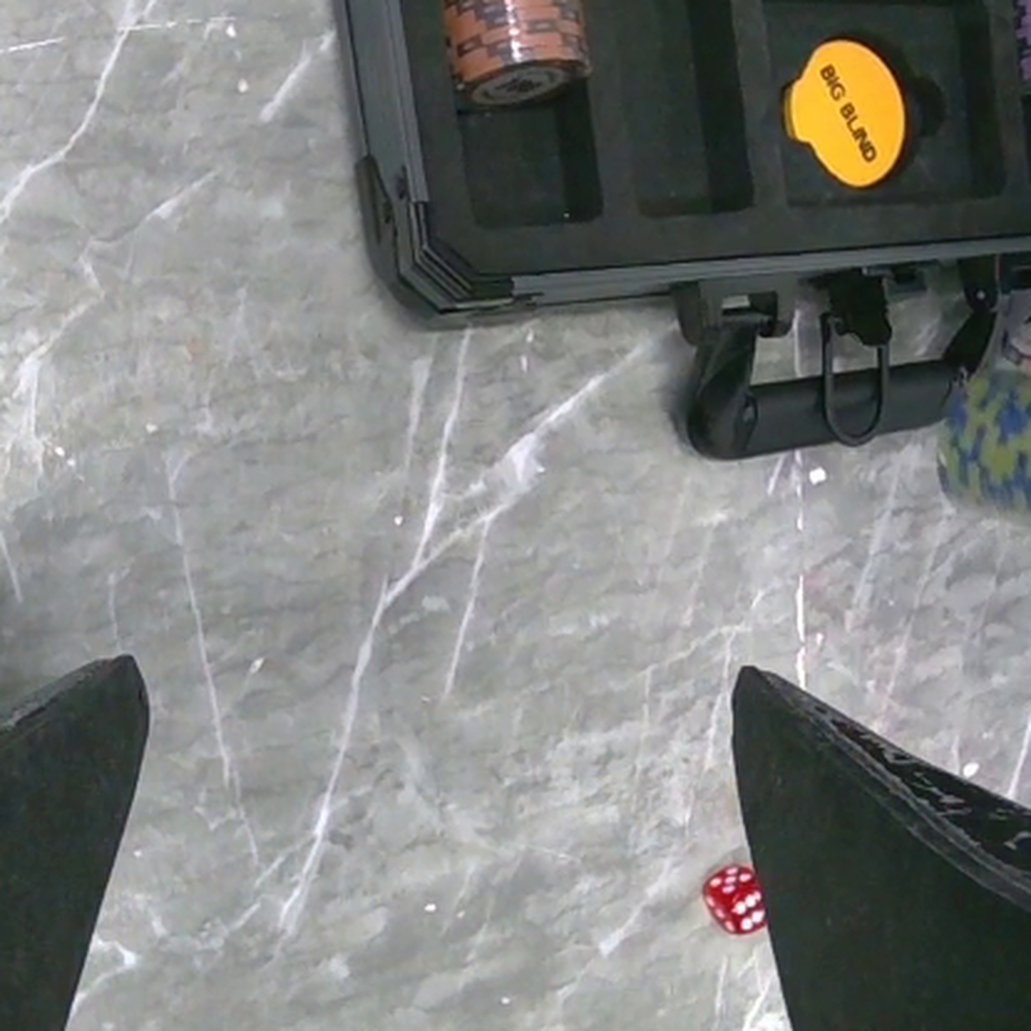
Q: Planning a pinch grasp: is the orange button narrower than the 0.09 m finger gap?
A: Yes.
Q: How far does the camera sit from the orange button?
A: ~0.355 m.
